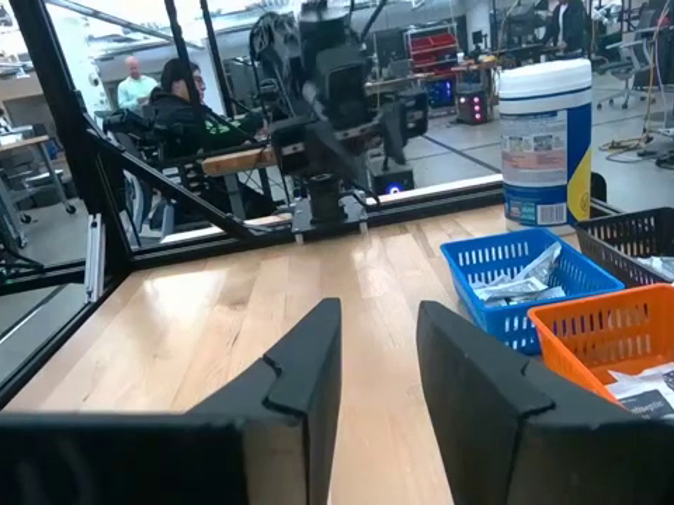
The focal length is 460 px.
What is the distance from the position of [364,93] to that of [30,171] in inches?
151.10

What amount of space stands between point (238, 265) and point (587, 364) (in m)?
0.51

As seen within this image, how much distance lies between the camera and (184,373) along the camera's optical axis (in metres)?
0.46

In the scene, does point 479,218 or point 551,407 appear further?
point 479,218

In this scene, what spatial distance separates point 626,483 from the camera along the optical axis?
4.0cm

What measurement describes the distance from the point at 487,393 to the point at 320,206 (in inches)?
26.70

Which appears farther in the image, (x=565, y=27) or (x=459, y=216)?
(x=565, y=27)

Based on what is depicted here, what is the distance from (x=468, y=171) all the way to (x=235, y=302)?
9.061 feet

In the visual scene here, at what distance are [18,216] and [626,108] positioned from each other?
5255 mm

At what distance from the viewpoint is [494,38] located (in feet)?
13.63

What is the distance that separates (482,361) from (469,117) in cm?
478.2

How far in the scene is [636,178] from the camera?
293.7cm

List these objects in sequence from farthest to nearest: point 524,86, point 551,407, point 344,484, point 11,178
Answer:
1. point 11,178
2. point 524,86
3. point 344,484
4. point 551,407

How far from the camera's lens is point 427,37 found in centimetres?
418.0

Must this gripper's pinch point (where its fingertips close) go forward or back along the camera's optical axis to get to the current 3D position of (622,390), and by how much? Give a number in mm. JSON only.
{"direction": "forward", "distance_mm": 211}

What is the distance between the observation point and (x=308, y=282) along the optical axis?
24.16 inches

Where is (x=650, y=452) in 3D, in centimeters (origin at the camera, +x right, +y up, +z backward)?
(2.6, -1.7, -3.7)

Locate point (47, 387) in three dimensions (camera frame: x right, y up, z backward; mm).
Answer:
(-299, -140, -466)

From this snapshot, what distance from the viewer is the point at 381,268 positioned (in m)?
0.62

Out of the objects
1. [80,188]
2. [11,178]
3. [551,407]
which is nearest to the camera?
[551,407]

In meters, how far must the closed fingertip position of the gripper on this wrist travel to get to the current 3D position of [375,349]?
0.34

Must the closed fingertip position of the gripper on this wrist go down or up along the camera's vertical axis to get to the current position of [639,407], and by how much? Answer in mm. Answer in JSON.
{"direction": "down", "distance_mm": 83}

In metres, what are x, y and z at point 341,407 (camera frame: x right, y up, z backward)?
(0.004, -0.128, -0.375)

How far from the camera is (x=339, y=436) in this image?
1.126 ft

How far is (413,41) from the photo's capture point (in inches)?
164.78

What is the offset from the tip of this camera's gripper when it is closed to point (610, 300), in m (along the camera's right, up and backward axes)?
(0.205, -0.019, -0.247)

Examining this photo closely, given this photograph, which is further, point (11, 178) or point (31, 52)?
point (11, 178)
